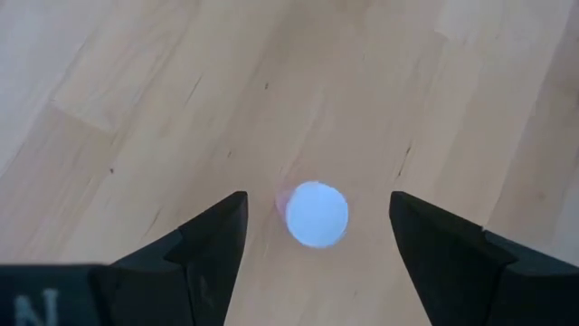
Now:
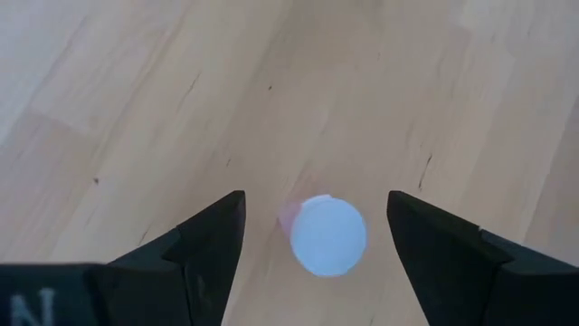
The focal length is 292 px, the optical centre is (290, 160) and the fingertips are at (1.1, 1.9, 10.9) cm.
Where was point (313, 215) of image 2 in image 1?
[304, 200]
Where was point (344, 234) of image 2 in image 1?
[329, 213]
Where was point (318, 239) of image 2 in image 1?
[309, 218]
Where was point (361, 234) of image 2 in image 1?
[344, 214]
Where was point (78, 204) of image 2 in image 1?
[95, 192]
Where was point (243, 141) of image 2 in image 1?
[242, 136]
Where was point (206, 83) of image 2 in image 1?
[209, 83]
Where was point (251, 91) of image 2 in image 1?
[249, 89]
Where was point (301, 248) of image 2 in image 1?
[295, 226]
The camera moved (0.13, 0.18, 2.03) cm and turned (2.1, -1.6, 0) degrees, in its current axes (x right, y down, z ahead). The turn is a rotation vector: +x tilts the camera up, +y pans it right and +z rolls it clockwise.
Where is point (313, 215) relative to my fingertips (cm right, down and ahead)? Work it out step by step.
Match in image 1: (304, 200)
Lens distortion: small
Corrected for the turn = (304, 200) rotated by (-2.1, 1.6, 0) degrees = (312, 211)
Parallax in y = 211 - 215 = -4 px, too small to triangulate
Estimated depth ~ 10.0 cm
Right of the camera = (x - centre x) * depth / focal length = (313 - 290) * 10.0 / 292 = 0.8 cm
Down from the camera = (y - centre y) * depth / focal length = (215 - 160) * 10.0 / 292 = 1.9 cm
Offset = (right, down, depth) - fingertips = (0.8, 1.9, 10.0) - (1.1, 1.9, 10.9) = (-0.3, 0.0, -0.9) cm
Between the fingers? yes
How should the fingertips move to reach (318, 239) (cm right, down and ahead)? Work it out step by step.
Match in image 1: (309, 218)
Lens distortion: small, but the point shifts too little to triangulate reliably
Estimated depth ~ 9.9 cm
Right of the camera = (x - centre x) * depth / focal length = (318 - 290) * 9.9 / 292 = 0.9 cm
Down from the camera = (y - centre y) * depth / focal length = (239 - 160) * 9.9 / 292 = 2.7 cm
Offset = (right, down, depth) - fingertips = (0.9, 2.7, 9.9) - (1.1, 1.9, 10.9) = (-0.2, 0.8, -1.0) cm
Between the fingers? yes
